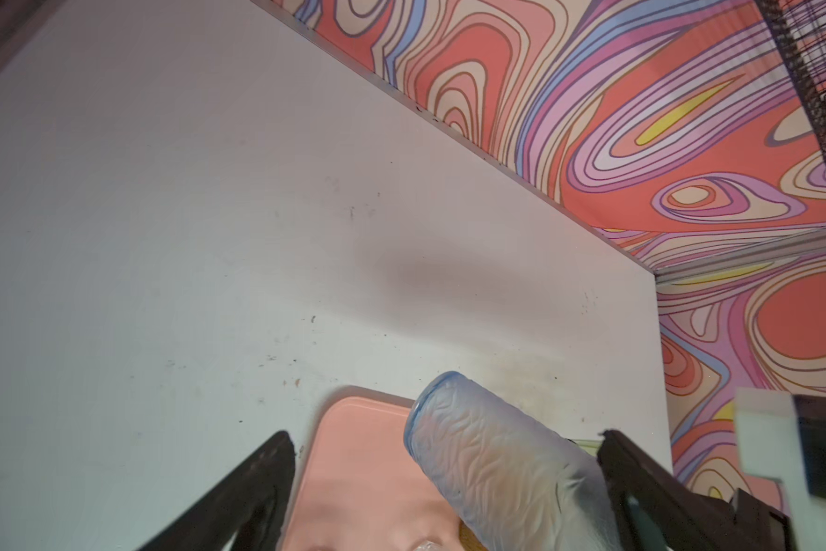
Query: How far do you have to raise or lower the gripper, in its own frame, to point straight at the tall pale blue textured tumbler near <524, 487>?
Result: 7.6cm down.
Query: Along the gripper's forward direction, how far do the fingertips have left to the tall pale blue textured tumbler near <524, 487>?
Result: 3.6cm.
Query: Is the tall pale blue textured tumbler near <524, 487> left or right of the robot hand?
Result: Right.
